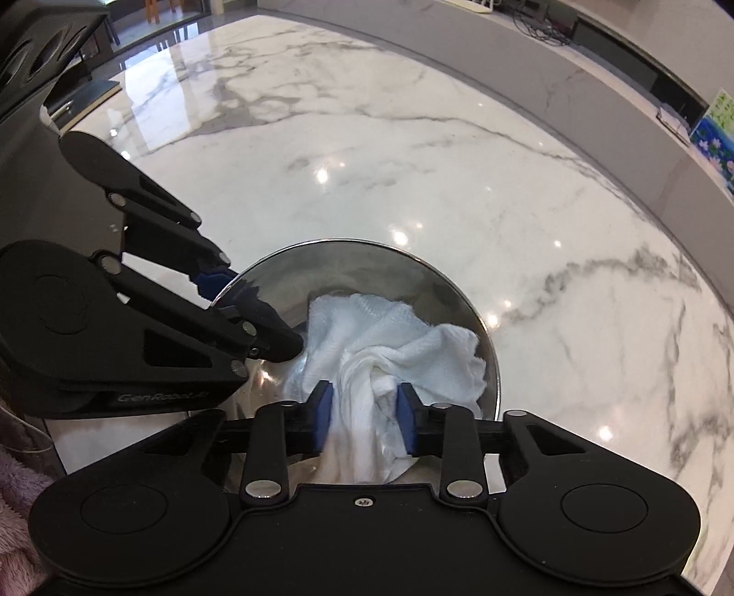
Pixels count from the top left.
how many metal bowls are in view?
Just one.

For the log: distance between the point at (579,171) and the point at (110,229)? [inches]
16.5

What's the distance between the white cloth @ (395,339) and the point at (241,223)? [inches]
6.5

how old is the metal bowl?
Can't tell from the photo.

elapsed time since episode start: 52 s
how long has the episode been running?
It's been running for 52 s.

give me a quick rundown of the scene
Two black grippers are working at a round metal bowl on a white marble surface with grey veins. A crumpled white cloth sits in the bowl, between the near gripper's blue-tipped fingers. A raised ledge with a few items on it runs along the back.

Tell me the distance between the camera and the point at (110,229). [inches]
3.6

